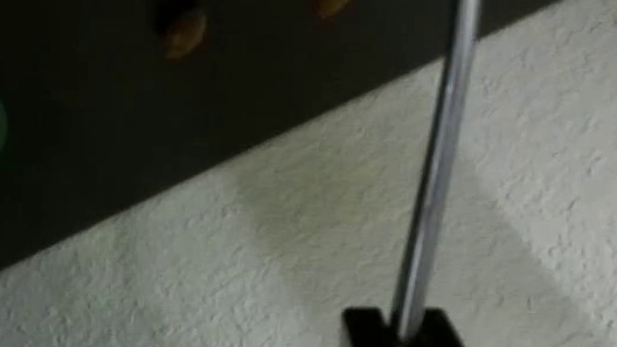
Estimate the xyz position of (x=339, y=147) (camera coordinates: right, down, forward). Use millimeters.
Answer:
(12, -10, 359)

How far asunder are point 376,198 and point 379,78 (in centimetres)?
4.9

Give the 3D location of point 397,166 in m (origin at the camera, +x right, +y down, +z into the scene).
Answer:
(0.036, -0.002, 0.355)

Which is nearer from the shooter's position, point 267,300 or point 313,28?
point 313,28

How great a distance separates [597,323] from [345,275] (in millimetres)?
95

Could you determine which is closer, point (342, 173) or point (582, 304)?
point (582, 304)

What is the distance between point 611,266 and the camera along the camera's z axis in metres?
0.33

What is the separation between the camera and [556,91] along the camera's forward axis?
0.36m

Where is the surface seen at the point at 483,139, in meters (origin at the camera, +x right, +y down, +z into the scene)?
(0.070, -0.013, 0.357)

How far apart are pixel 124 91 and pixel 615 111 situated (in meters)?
0.20

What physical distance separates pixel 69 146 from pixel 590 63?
0.21 meters

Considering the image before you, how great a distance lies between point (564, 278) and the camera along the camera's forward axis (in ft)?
1.09

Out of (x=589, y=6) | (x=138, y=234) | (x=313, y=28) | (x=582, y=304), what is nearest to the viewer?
(x=313, y=28)

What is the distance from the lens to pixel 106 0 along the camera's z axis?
0.781ft

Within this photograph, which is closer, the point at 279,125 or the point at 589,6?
the point at 279,125

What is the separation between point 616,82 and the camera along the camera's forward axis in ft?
1.19

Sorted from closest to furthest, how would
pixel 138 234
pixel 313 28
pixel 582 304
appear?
pixel 313 28 < pixel 582 304 < pixel 138 234

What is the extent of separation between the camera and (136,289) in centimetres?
34.1

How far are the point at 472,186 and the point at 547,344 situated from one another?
0.224ft

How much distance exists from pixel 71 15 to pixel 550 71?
209 mm

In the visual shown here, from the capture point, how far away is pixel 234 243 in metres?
0.35

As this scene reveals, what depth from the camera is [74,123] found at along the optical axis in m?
0.28

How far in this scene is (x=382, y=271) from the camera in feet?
1.11
